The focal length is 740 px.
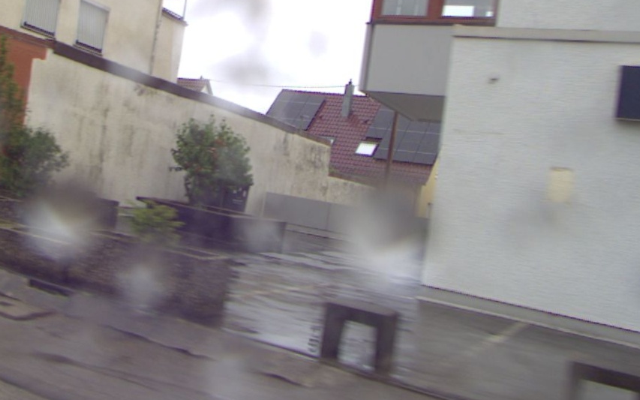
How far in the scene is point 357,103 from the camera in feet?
161

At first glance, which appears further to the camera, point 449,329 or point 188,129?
point 188,129

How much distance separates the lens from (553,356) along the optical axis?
9.77 metres

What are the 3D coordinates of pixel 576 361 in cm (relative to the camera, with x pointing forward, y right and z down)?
(970, 296, 182)

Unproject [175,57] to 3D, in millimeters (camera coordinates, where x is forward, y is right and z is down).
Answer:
(22298, -4451, -4229)

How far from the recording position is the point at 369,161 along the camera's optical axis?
44.8 metres

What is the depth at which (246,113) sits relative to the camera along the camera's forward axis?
2076 cm

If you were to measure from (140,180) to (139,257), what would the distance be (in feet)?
33.7

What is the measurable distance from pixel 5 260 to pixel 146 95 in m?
9.54

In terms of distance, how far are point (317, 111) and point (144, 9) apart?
28957 mm

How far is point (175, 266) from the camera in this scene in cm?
647

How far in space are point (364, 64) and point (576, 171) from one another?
504 cm

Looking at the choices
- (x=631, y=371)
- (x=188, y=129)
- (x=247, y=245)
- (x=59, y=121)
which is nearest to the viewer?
(x=631, y=371)

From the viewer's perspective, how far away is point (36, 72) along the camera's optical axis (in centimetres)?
1295

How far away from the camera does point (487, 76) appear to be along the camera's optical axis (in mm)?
10231

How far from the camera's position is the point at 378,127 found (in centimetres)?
4655

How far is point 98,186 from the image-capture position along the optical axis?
15.1 m

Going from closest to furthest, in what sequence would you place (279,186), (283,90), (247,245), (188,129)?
(247,245) → (188,129) → (279,186) → (283,90)

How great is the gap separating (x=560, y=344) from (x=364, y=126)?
125ft

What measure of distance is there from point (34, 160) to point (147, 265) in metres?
6.75

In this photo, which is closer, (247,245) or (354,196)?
(247,245)

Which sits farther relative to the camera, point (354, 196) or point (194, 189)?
point (354, 196)

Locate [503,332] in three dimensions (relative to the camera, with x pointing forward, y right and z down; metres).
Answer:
(9.97, 2.21, 1.57)
